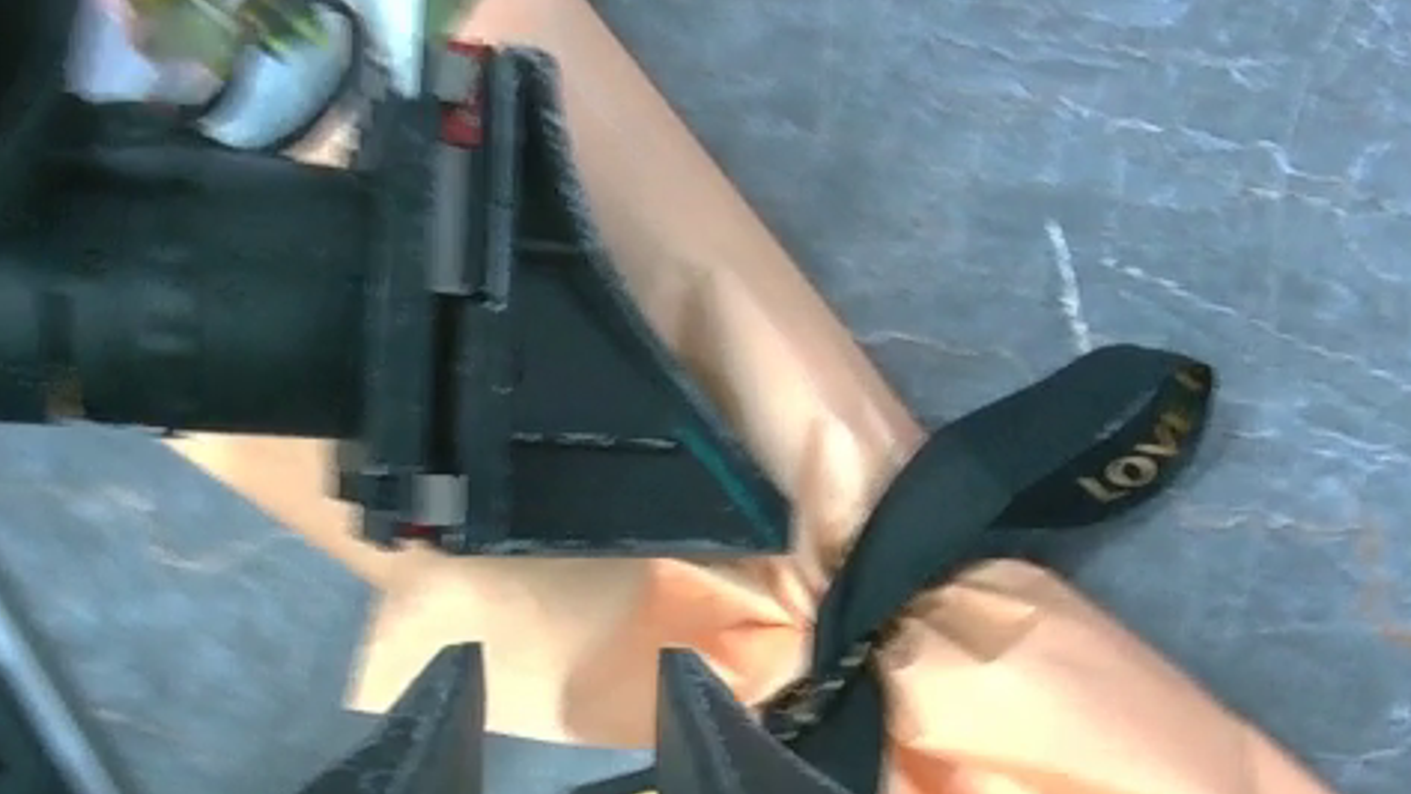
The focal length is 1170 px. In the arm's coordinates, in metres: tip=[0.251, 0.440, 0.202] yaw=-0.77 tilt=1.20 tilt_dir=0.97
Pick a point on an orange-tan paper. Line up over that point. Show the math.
Orange-tan paper: pixel (1051, 747)
Spot straight below the gripper: (857, 779)
Gap right in the image ≈ 0.052 m
Gap up in the image ≈ -0.001 m
Image right, in the arm's axes = (cos(yaw), sin(yaw)) = (cos(-0.77), sin(-0.77)) = (0.718, -0.696)
Image up, in the arm's axes = (-sin(yaw), cos(yaw)) = (0.696, 0.718)
Move = gap right × image right + gap up × image up = 0.052 × (0.718, -0.696) + (-0.001) × (0.696, 0.718) = (0.037, -0.037) m
Target = tip + move = (0.251, 0.440) + (0.037, -0.037) = (0.288, 0.403) m
Distance to move = √(0.037² + (-0.037)²) = 0.052 m
Already lined up (within 0.02 m)? 0.052 ≥ 0.02, so no
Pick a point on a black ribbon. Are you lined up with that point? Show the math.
Black ribbon: pixel (1084, 443)
Spot straight below the gripper: (857, 779)
Gap right in the image ≈ 0.067 m
Gap up in the image ≈ 0.069 m
Image right, in the arm's axes = (cos(yaw), sin(yaw)) = (cos(-0.77), sin(-0.77)) = (0.718, -0.696)
Image up, in the arm's axes = (-sin(yaw), cos(yaw)) = (0.696, 0.718)
Move = gap right × image right + gap up × image up = 0.067 × (0.718, -0.696) + 0.069 × (0.696, 0.718) = (0.096, 0.003) m
Target = tip + move = (0.251, 0.440) + (0.096, 0.003) = (0.347, 0.443) m
Distance to move = √(0.096² + 0.003²) = 0.096 m
Lined up (within 0.02 m)? 0.096 ≥ 0.02, so no
